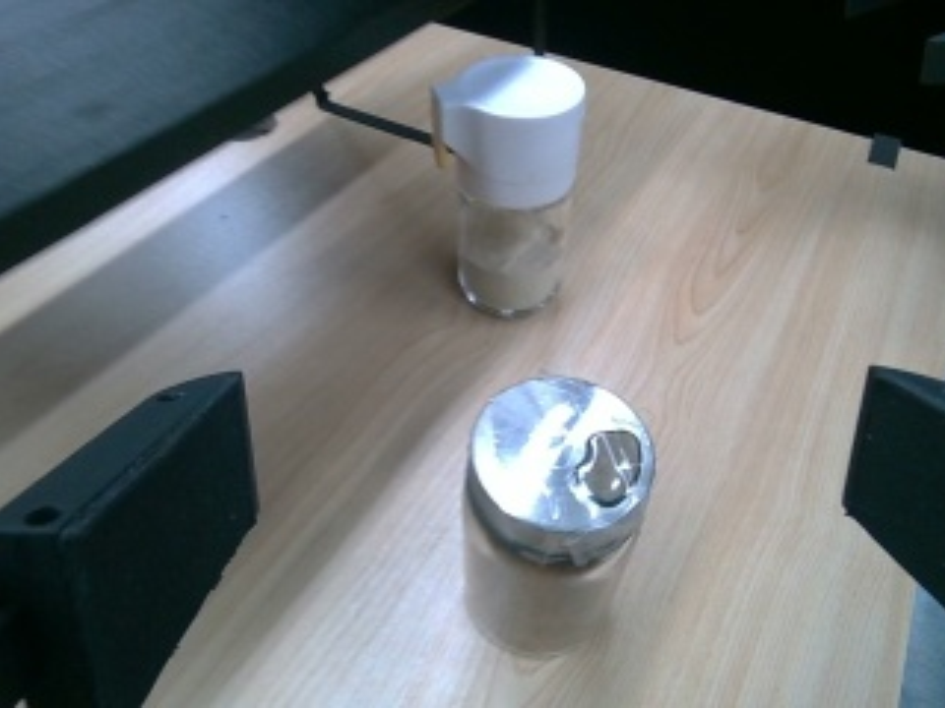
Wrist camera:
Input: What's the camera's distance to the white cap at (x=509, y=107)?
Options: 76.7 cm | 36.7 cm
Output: 36.7 cm
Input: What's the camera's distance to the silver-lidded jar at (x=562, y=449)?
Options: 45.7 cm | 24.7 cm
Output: 24.7 cm
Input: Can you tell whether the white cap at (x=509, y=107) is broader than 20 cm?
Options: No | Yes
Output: No
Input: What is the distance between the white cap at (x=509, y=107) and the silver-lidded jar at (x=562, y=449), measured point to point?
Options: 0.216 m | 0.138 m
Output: 0.216 m
